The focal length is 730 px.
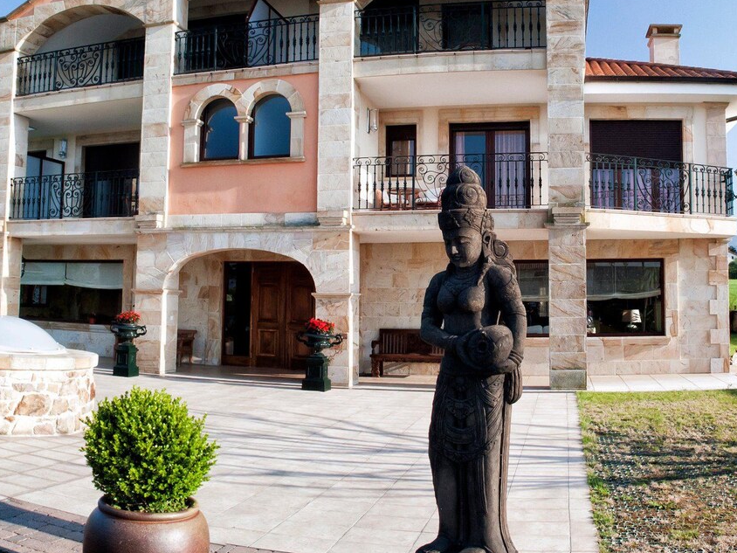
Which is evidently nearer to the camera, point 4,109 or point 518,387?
point 518,387

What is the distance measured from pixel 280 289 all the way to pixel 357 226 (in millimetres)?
3719

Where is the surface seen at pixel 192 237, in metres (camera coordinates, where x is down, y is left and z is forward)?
(-0.75, 3.36, 13.72)

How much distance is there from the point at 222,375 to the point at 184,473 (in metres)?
10.6

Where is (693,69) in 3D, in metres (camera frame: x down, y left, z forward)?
(-4.25, -6.62, 15.34)

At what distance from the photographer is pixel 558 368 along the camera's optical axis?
12451 mm

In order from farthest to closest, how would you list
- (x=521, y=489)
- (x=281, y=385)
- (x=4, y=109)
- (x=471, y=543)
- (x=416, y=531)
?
(x=4, y=109), (x=281, y=385), (x=521, y=489), (x=416, y=531), (x=471, y=543)

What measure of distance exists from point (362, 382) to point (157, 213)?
5.07m

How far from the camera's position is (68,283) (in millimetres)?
17477

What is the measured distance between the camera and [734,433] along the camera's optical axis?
8267 millimetres

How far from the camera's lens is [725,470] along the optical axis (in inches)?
266

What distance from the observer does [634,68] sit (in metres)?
15.2

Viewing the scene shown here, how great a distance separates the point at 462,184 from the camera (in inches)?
167

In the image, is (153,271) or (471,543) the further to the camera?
(153,271)

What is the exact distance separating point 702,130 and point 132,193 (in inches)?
477

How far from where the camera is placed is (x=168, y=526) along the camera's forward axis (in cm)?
371

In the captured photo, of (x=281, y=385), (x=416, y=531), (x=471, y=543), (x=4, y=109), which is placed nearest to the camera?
(x=471, y=543)

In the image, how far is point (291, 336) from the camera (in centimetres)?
1605

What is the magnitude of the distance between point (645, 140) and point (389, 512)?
1192cm

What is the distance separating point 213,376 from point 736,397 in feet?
28.6

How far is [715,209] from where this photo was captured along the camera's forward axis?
14816mm

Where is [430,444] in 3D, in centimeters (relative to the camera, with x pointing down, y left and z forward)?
(95, -35, 426)

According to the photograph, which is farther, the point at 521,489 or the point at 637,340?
the point at 637,340
